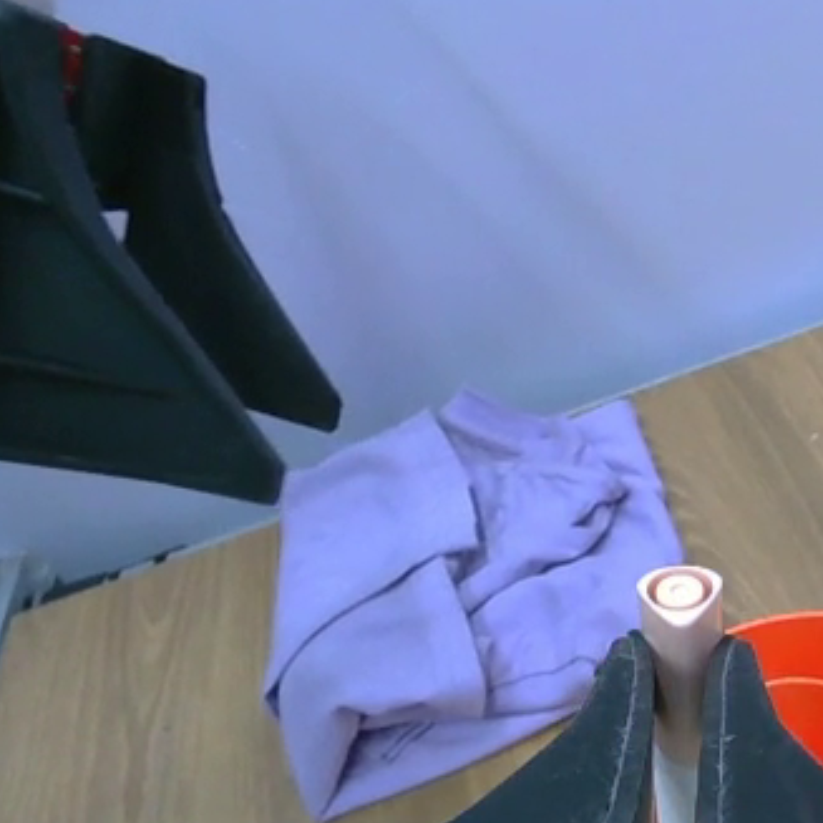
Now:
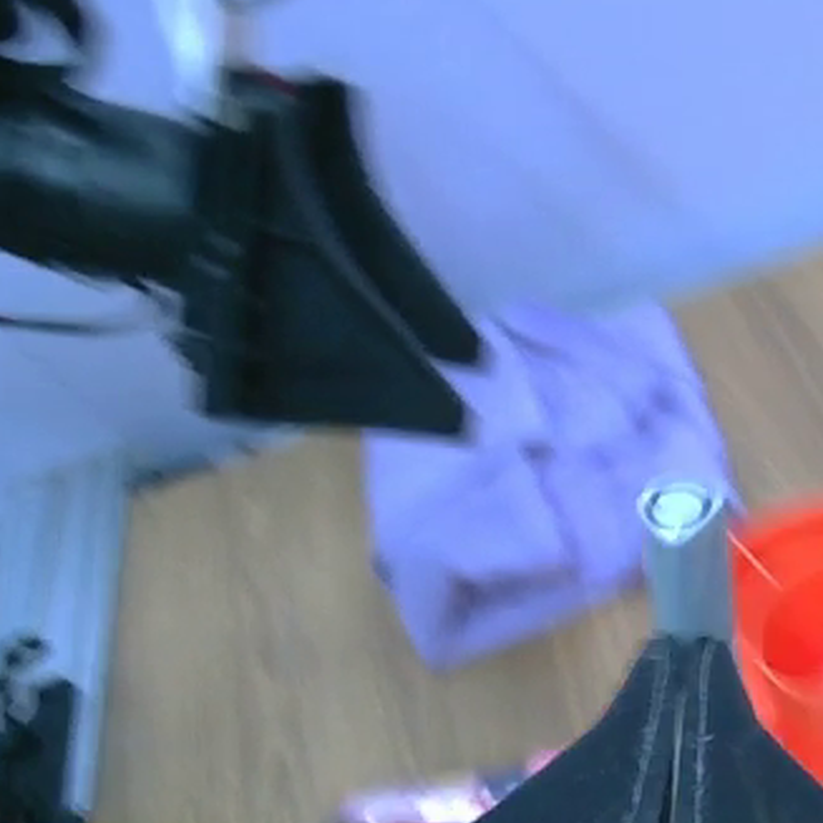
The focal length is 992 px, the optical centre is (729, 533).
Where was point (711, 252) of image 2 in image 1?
[685, 345]
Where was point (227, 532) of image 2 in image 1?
[114, 653]
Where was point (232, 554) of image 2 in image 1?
[115, 680]
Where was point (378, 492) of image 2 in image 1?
[284, 607]
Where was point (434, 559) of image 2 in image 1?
[327, 686]
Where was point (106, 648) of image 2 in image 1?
out of view
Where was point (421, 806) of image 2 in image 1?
out of view
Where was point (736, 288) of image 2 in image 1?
[710, 381]
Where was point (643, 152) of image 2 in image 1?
[606, 232]
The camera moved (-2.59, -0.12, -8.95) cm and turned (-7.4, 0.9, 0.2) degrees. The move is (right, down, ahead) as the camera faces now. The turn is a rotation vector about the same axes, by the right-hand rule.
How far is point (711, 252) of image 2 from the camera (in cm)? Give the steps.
Match in image 1: (685, 345)
Lens distortion: small
Corrected for the turn = (685, 345) rotated by (7.4, -0.9, -0.2) degrees = (667, 208)
Disparity in x = 667 − 711 = -44 px
Pixels from centre = 667 − 729 = -62 px
Depth = (focal length × move right − pixels from centre × move ahead) ÷ disparity = (992 × (-2.59) − (-62) × (-8.95)) ÷ (-44) = (-2569.28 − 554.9) ÷ (-44) = -3124.18 ÷ (-44) = 71.0 cm
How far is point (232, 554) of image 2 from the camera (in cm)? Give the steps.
Match in image 1: (115, 680)
Lens distortion: too large to triangulate
Depth by eye ≈ 60.5 cm
